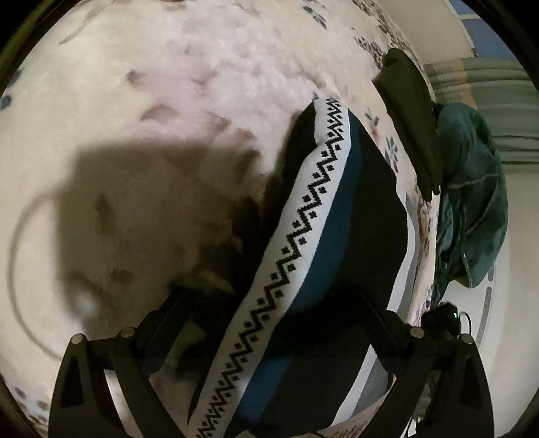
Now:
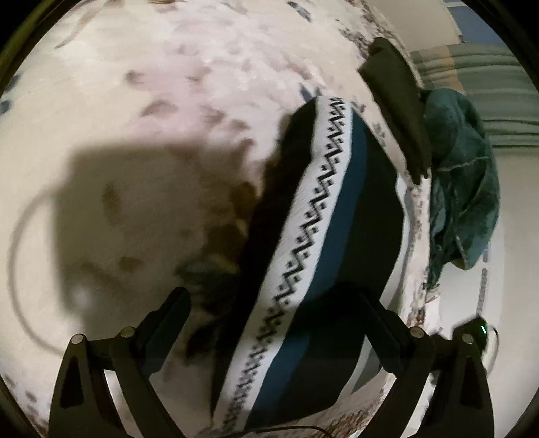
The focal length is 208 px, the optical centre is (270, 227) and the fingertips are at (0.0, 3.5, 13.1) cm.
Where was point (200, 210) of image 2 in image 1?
[196, 225]
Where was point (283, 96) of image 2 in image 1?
[294, 105]
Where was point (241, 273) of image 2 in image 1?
[234, 291]
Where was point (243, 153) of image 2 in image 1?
[246, 165]
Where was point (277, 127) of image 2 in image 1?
[284, 139]
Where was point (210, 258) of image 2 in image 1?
[202, 275]
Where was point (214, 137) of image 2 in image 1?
[215, 147]
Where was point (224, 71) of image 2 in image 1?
[231, 76]
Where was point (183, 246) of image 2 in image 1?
[176, 262]
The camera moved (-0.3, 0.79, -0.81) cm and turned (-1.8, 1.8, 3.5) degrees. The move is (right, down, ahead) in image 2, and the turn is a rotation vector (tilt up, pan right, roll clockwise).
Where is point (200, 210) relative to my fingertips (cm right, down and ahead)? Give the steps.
Match in image 1: (196, 225)
Lens distortion: small
Corrected for the turn = (196, 225) rotated by (1.8, -1.8, -3.5) degrees = (188, 223)
Parallax in y = 223 - 210 = 13 px
Pixels from centre = 223 - 227 = -4 px
Depth = (focal length * move down - pixels from centre * move ahead) / parallax = (208 * 0.79 - (-4) * (-0.81)) / 13 = (164.32 - 3.24) / 13 = 161.08 / 13 = 12.4 cm
Right of the camera ≈ -4.4 cm
Down from the camera ≈ -1.0 cm
From the fingertips = (right, down, depth) - fingertips = (-4.4, -1.0, 12.4) - (0.0, 3.5, 13.1) = (-4.4, -4.5, -0.7) cm
Between the fingers? no
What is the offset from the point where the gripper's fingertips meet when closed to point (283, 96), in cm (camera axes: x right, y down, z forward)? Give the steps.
Match in image 1: (294, 105)
Lens distortion: too large to triangulate
Estimated depth ≈ 15.9 cm
Right of the camera ≈ 1.1 cm
Down from the camera ≈ -11.7 cm
From the fingertips = (right, down, depth) - fingertips = (1.1, -11.7, 15.9) - (0.0, 3.5, 13.1) = (1.1, -15.2, 2.8) cm
Between the fingers? no
